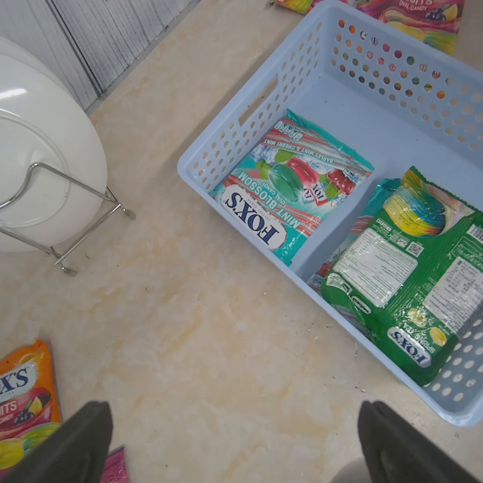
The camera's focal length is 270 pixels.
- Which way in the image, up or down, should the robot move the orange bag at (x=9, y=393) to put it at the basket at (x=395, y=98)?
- Up.
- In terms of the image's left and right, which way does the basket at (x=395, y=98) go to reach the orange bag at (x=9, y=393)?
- Left.
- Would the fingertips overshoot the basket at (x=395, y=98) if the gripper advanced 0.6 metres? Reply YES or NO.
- YES.
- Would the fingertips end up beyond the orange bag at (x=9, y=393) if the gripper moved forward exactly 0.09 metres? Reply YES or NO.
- NO.
